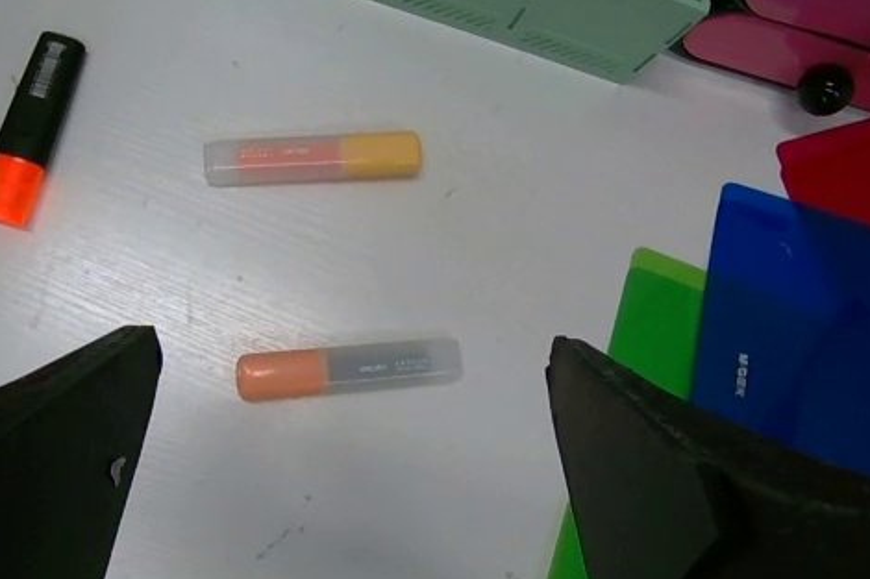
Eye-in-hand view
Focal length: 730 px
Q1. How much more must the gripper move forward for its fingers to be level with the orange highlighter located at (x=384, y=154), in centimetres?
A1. about 21.8 centimetres

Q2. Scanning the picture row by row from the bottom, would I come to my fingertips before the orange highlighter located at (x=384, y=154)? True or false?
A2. true

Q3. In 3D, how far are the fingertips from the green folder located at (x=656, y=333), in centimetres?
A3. about 31.9 centimetres

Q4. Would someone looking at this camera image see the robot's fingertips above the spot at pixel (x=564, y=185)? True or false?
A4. false

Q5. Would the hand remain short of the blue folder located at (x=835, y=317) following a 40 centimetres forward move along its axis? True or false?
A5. false

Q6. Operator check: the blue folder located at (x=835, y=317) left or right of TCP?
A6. right

